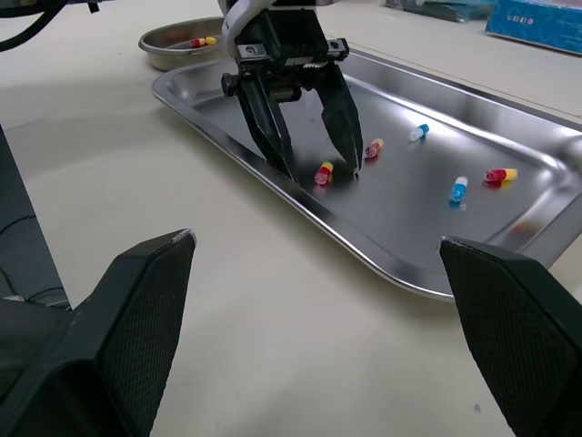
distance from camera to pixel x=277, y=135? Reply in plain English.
Approximately 21.1 cm.

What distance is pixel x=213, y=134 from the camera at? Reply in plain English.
Around 24.1 cm.

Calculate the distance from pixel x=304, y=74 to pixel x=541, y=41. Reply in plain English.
~42.0 cm

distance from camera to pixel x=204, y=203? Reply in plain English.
The camera is 21.1 cm from pixel x=204, y=203.

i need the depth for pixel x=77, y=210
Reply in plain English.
Maybe 20.7 cm.

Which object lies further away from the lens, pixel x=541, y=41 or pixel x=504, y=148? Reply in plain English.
Pixel x=541, y=41 is the more distant one.

